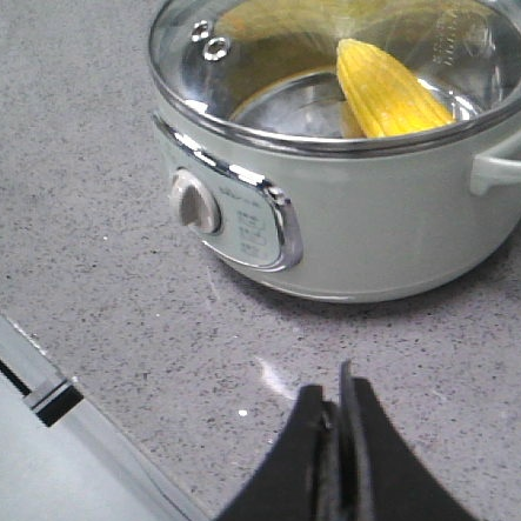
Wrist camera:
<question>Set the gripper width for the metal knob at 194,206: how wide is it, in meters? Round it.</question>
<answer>~0.04 metres.</answer>
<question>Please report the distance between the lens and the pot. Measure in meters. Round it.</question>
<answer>~0.29 metres.</answer>
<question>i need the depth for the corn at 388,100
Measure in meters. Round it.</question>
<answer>~0.37 metres.</answer>
